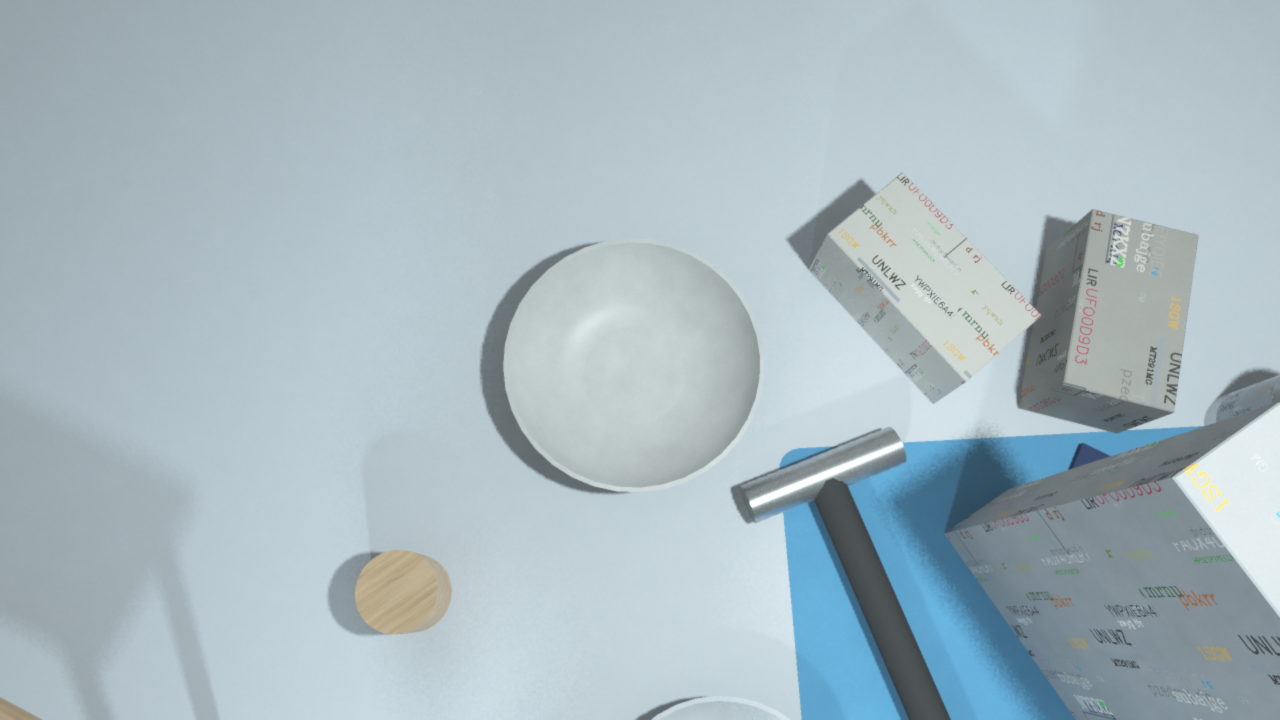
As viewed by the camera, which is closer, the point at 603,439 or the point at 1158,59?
the point at 603,439

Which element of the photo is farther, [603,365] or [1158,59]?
[1158,59]

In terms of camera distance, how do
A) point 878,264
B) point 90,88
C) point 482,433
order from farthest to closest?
point 90,88 > point 482,433 > point 878,264

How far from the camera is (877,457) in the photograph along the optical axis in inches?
26.35

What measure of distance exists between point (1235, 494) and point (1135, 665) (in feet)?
0.563

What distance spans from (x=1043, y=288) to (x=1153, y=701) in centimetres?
29.7

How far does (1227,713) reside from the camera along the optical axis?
0.462 m

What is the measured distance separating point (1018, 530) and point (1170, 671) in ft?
0.338

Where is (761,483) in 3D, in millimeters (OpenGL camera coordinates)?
(81, -82, -668)

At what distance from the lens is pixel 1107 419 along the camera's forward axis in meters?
0.675

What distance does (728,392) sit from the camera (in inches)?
27.09

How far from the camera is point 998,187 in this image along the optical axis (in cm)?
74.5

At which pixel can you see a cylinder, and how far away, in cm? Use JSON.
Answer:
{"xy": [402, 592], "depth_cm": 62.3}

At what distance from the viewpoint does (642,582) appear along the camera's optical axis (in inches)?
26.56

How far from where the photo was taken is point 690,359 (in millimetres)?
707

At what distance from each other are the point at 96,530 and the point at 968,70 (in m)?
0.709

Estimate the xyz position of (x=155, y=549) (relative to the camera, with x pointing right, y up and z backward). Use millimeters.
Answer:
(-326, -128, -678)

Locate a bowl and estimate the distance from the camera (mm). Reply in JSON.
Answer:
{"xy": [634, 365], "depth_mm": 706}

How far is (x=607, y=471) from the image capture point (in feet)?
2.191
